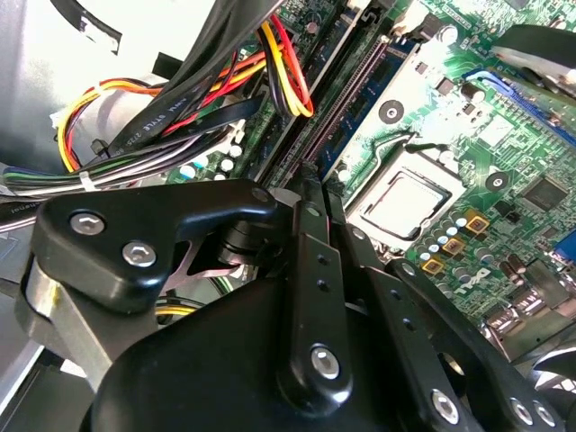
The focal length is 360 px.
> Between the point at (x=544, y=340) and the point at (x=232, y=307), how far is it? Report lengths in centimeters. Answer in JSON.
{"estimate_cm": 19.6}
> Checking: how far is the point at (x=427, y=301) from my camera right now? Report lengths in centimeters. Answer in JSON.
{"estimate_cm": 10.7}
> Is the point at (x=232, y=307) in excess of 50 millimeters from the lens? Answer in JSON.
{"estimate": true}
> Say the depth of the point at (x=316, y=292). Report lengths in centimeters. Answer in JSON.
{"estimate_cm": 8.1}
